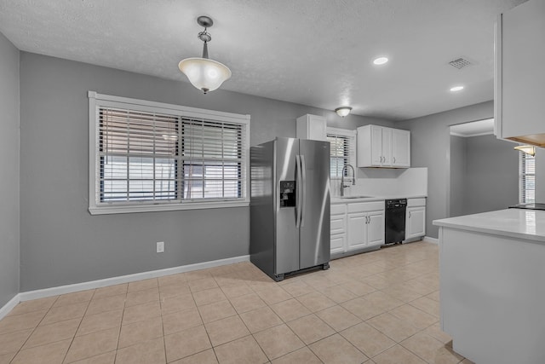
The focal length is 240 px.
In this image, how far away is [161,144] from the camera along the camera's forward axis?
9.86ft

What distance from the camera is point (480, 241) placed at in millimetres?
1529

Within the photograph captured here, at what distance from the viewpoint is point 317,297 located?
248 cm

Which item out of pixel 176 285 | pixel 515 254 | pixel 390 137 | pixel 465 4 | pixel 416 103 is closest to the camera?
pixel 515 254

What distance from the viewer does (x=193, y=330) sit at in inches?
76.9

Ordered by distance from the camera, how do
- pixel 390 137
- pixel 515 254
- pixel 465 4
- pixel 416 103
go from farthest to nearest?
pixel 390 137, pixel 416 103, pixel 465 4, pixel 515 254

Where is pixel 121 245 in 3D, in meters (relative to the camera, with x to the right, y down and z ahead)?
(-1.80, 0.75, 2.80)

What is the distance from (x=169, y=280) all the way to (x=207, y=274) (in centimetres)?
45

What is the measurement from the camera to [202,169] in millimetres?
3262

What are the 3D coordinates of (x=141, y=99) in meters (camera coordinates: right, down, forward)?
(-1.62, -1.02, 2.91)

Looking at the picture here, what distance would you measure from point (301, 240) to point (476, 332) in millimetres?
1789

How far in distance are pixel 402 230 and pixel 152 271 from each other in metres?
4.17

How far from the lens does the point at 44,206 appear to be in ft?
8.13

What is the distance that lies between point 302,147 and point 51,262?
3.07m

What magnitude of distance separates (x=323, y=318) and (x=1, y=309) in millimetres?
2882

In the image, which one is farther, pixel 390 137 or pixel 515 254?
pixel 390 137

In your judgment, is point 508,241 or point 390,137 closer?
point 508,241

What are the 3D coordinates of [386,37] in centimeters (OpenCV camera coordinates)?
(103, -131, 214)

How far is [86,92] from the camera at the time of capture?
104 inches

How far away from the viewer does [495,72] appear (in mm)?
1535

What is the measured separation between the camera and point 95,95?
104 inches

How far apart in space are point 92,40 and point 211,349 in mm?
2881

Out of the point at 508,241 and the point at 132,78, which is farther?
the point at 132,78
